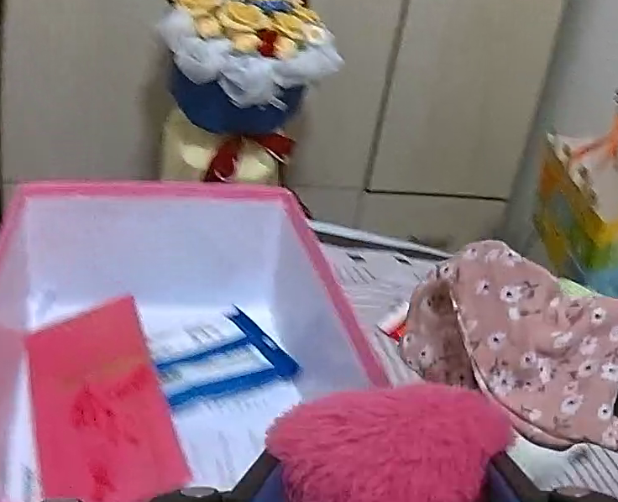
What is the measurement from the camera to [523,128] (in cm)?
127.5

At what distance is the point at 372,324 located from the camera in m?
0.543

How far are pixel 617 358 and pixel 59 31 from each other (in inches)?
40.43

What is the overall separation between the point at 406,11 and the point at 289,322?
82.8 centimetres

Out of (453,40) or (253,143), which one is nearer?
(253,143)

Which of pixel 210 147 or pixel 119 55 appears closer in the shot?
pixel 210 147

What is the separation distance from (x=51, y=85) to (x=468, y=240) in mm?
934

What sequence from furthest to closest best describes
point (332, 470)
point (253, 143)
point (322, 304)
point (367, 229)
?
point (367, 229) → point (253, 143) → point (322, 304) → point (332, 470)

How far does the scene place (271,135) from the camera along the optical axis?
94.0 centimetres

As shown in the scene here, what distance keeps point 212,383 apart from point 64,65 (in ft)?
2.610

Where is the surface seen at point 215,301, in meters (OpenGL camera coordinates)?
(-0.076, -0.040, -0.502)

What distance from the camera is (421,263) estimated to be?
26.91 inches

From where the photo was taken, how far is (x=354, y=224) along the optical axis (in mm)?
1292

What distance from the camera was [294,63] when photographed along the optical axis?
2.719ft

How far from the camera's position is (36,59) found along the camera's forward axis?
962 mm

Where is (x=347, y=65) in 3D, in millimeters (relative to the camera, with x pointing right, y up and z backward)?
(65, 342, -1121)

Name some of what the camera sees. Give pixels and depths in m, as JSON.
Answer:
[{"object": "red card", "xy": [94, 387], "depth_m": 0.375}, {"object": "fluffy pink heart cushion", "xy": [385, 471], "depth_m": 0.131}, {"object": "flower bouquet", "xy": [247, 50], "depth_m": 0.796}, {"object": "cloth", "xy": [531, 337], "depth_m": 0.169}]

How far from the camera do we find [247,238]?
48.1cm
